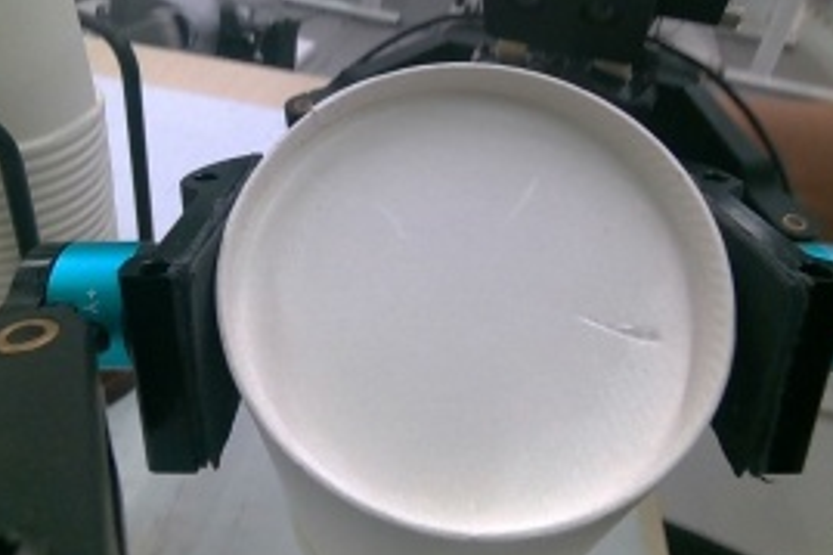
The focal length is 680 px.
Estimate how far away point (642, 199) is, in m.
0.084
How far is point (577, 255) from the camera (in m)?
0.081
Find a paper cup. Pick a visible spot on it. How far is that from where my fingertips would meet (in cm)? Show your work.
Where the fingertips would meet: pixel (450, 242), depth ≈ 11.4 cm
Paper cup: pixel (472, 286), depth ≈ 8.0 cm
Forward = object depth - fingertip depth = 8.0 - 11.4 = -3.4 cm
Right of the fingertips ≈ 0.0 cm
Down from the fingertips ≈ 0.3 cm
Straight-line distance = √(forward² + right² + down²) = √((-3.4)² + 0.0² + 0.3²) = 3.4 cm
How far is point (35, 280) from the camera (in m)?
0.085
